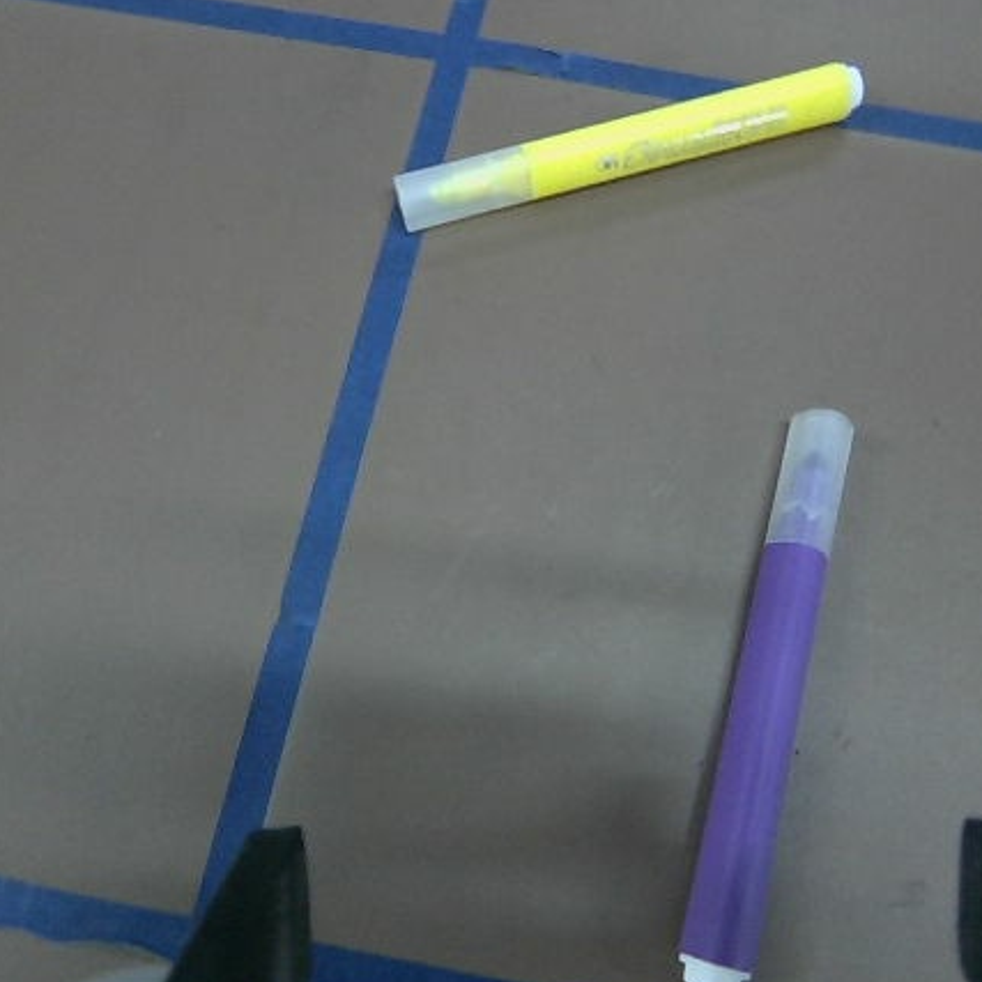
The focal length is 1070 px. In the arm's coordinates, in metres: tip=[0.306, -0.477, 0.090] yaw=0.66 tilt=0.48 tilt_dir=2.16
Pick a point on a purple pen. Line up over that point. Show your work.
Purple pen: pixel (739, 838)
Going straight down, the gripper lands at: (593, 856)
Offset right in the image ~ 0.031 m
Offset up in the image ~ 0.002 m
Image right, in the arm's axes = (cos(yaw), sin(yaw)) = (cos(0.66), sin(0.66)) = (0.790, 0.613)
Image up, in the arm's axes = (-sin(yaw), cos(yaw)) = (-0.613, 0.790)
Move = offset right * image right + offset up * image up = 0.031 * (0.790, 0.613) + 0.002 * (-0.613, 0.790) = (0.023, 0.021) m
Target = tip + move = (0.306, -0.477) + (0.023, 0.021) = (0.329, -0.456) m
Length of the move = sqrt(0.023**2 + 0.021**2) = 0.031 m
Lined up to begin with (within 0.02 m)? 0.031 >= 0.02, so no
